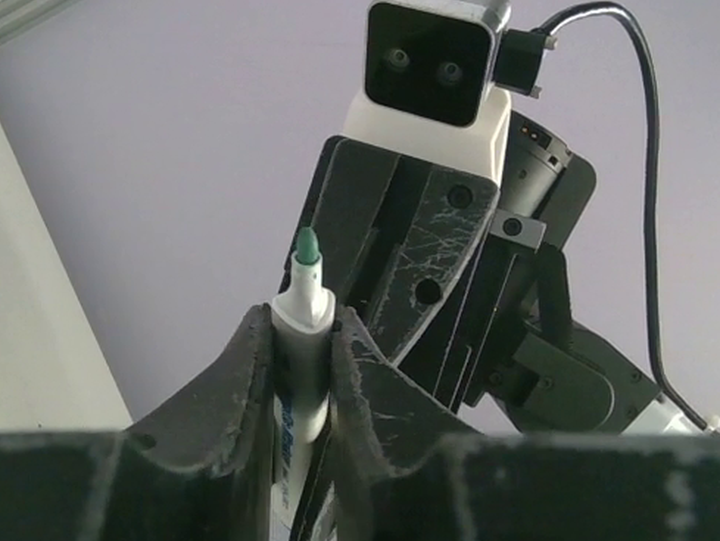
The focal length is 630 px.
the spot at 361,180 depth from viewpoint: 0.20 meters
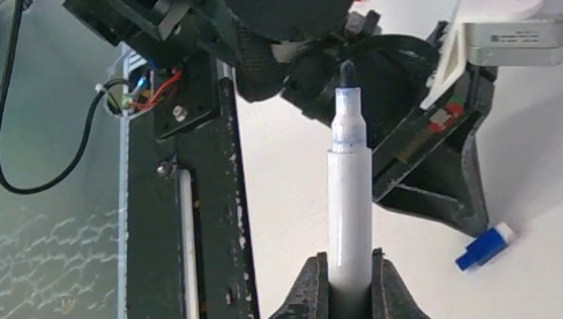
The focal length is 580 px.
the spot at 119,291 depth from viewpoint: 0.51 meters
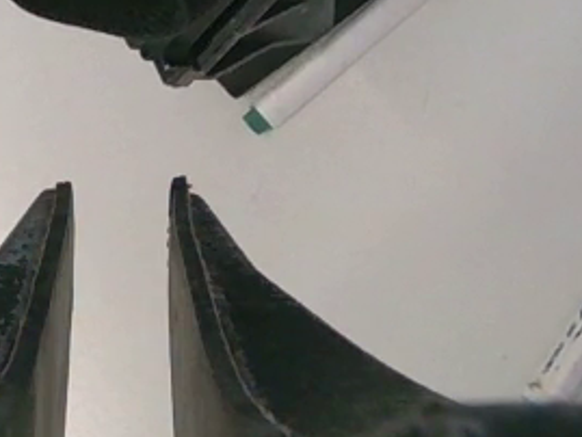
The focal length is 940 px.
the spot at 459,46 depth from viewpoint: 0.36 meters
